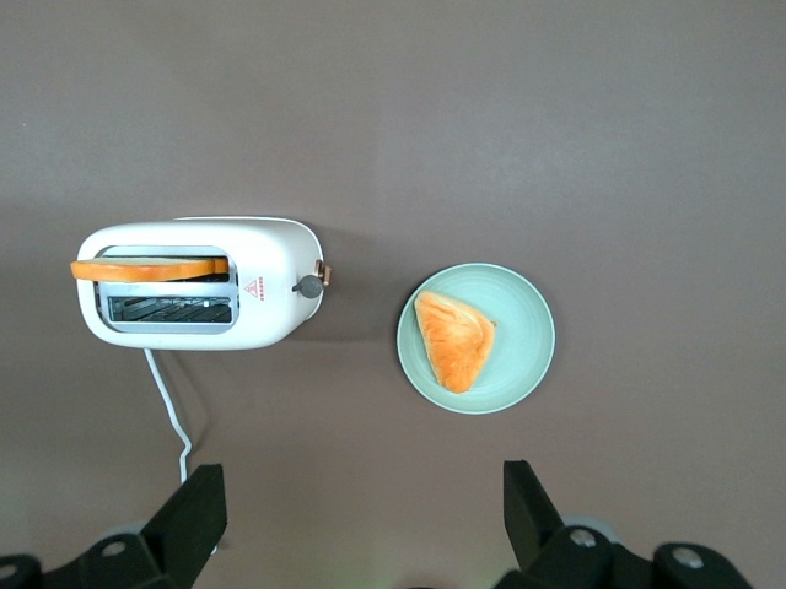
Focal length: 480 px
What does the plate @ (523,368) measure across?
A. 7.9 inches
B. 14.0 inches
A. 7.9 inches
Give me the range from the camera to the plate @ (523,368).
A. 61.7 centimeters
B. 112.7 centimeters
A. 61.7 centimeters
